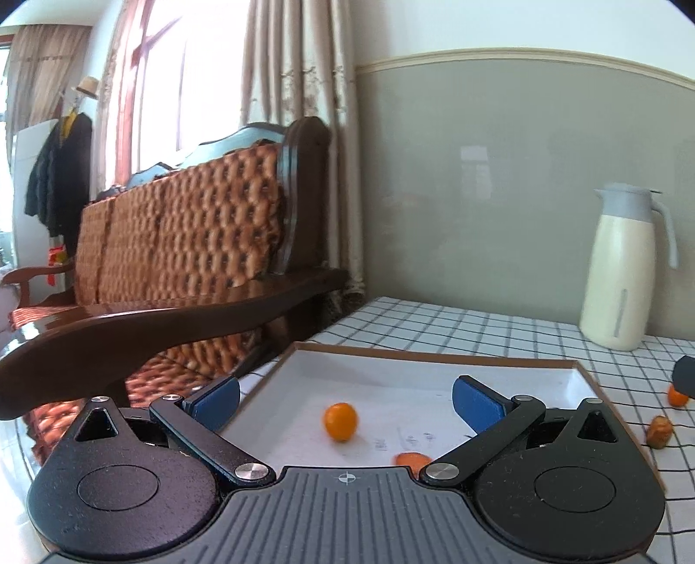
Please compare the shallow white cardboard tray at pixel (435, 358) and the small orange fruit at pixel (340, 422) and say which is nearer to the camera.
small orange fruit
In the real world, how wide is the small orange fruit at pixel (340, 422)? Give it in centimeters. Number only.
3.1
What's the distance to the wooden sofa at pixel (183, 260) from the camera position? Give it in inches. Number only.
28.9
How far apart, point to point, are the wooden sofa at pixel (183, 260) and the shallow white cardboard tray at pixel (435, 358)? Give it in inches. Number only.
26.1
